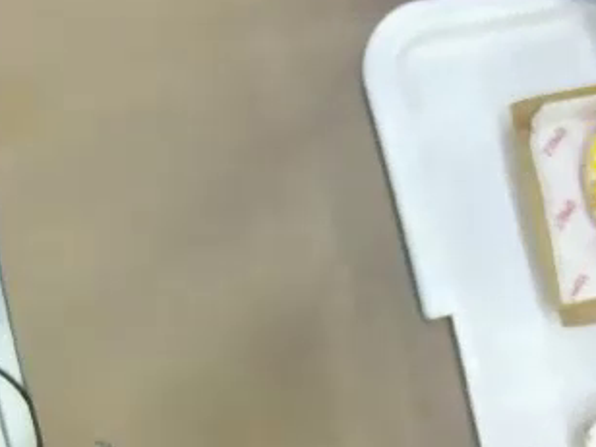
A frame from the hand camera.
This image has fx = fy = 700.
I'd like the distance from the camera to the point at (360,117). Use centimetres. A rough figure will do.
Around 41 cm
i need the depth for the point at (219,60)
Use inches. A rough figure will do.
Around 17 in
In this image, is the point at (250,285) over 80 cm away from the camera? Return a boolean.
False
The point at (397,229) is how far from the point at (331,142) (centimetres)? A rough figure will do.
Around 6 cm
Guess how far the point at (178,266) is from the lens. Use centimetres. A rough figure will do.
Around 41 cm
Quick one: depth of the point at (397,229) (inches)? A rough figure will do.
Around 16 in
